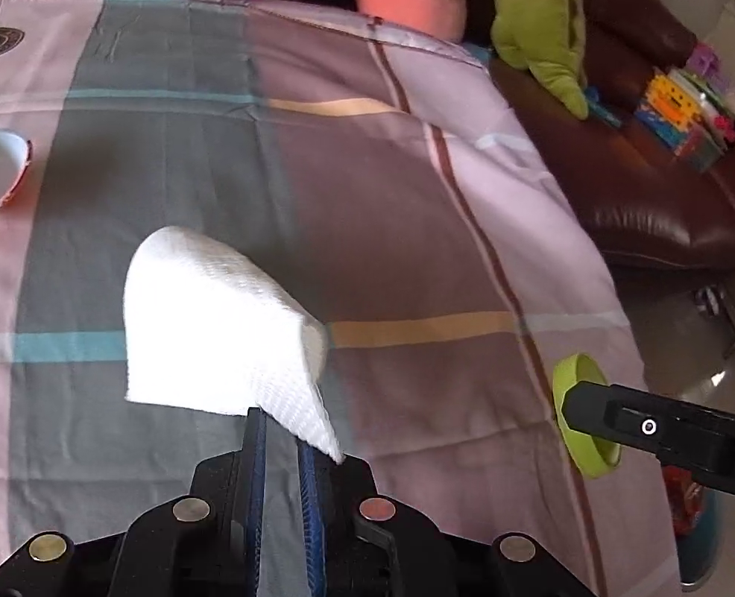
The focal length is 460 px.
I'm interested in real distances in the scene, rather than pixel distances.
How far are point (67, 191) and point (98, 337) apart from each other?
0.326ft

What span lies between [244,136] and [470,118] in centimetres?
23.6

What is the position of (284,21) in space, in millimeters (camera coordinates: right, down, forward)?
(-76, -299, 423)

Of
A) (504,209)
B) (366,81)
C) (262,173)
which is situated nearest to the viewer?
(262,173)

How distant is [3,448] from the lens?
0.439 ft

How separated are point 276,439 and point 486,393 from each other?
0.126m

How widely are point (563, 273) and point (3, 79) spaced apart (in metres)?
0.477

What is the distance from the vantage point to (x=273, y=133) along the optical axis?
1.018 feet

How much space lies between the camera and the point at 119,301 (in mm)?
194

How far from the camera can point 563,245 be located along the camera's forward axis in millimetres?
362

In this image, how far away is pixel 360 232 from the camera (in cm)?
28.7

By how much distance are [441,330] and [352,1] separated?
0.675 m

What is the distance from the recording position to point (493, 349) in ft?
0.903

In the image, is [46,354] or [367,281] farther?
[367,281]

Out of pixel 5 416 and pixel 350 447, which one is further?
pixel 350 447

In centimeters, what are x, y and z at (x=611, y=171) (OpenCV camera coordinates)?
(47.7, -23.7, 76.7)

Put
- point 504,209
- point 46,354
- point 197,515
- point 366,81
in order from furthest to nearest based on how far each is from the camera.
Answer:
point 366,81 > point 504,209 > point 46,354 > point 197,515

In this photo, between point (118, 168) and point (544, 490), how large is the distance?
12.38 inches

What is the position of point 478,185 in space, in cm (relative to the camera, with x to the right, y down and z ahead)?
(9.4, -9.3, 36.6)

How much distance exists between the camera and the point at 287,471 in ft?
0.610

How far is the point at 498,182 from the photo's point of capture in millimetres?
367

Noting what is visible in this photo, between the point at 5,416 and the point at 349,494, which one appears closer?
the point at 349,494

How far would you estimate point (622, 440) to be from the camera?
0.468 ft
